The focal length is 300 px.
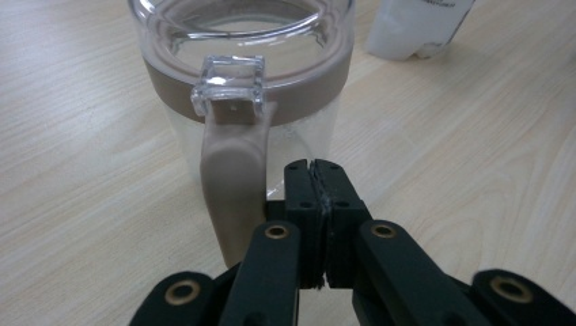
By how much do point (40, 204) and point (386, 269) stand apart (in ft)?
0.64

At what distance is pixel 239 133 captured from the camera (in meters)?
0.09

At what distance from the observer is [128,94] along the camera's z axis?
226mm

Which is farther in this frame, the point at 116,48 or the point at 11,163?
the point at 116,48

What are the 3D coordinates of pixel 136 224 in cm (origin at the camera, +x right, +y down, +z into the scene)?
(-8.4, 3.4, 16.2)

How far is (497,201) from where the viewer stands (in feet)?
0.58

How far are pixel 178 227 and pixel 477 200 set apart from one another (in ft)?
0.57

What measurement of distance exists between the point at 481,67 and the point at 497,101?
46 mm

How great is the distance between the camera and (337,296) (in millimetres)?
142

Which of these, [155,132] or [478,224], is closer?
[478,224]

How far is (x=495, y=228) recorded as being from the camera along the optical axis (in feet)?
0.54

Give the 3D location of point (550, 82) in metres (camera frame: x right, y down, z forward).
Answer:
(0.225, -0.070, 0.251)

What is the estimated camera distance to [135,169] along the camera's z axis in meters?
0.18

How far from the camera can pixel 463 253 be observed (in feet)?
0.51

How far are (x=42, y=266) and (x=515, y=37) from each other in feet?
1.38

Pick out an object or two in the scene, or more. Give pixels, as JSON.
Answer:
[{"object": "jug", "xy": [245, 67]}]

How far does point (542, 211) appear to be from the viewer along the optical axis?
0.17 metres

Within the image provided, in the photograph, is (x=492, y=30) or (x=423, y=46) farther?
(x=492, y=30)
